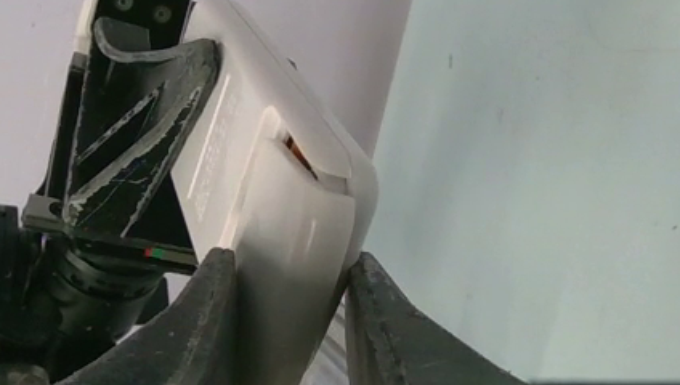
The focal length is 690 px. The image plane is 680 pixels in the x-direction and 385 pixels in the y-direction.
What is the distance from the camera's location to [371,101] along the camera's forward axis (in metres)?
0.798

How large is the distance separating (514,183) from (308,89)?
1.419 feet

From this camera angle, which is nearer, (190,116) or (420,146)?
(190,116)

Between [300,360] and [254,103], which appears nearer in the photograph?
[300,360]

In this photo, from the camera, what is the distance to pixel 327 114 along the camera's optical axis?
0.145 metres

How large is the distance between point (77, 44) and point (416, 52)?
0.457m

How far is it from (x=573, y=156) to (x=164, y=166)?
1.257ft

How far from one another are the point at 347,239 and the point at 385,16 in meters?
0.683

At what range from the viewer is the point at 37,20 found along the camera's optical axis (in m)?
0.606

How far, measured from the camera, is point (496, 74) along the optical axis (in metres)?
0.596

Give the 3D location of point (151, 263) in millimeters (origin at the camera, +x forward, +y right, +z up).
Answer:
(245, -68, -26)

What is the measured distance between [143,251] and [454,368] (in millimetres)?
171

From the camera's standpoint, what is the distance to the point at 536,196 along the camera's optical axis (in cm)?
54.1

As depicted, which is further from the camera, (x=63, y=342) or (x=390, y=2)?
(x=390, y=2)

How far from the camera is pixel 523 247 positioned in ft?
1.790

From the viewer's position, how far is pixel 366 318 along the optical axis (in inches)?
4.25

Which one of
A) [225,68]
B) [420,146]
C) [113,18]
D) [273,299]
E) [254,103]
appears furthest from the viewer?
[420,146]

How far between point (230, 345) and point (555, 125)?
461 millimetres

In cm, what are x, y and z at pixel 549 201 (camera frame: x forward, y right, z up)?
(53.0, 15.7, -0.7)

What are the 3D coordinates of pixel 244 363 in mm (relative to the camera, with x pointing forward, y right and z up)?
(135, -19, -33)

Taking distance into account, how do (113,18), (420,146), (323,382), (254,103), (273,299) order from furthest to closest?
(323,382) > (420,146) > (113,18) > (254,103) > (273,299)

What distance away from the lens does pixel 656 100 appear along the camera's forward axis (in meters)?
0.463

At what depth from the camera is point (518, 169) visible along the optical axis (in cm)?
55.9
